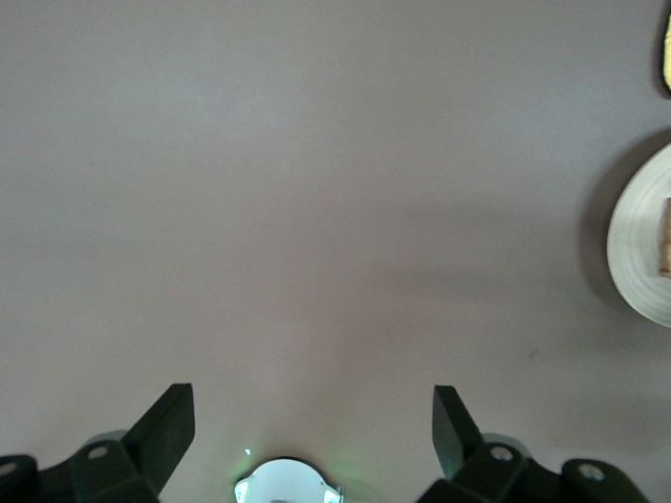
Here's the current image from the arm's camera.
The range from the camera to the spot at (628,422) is 685 mm.
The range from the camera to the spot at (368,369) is 676 mm.
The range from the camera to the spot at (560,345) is 653 mm.
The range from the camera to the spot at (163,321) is 666 mm.
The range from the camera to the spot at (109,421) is 720 mm.
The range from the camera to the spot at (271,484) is 692 mm.
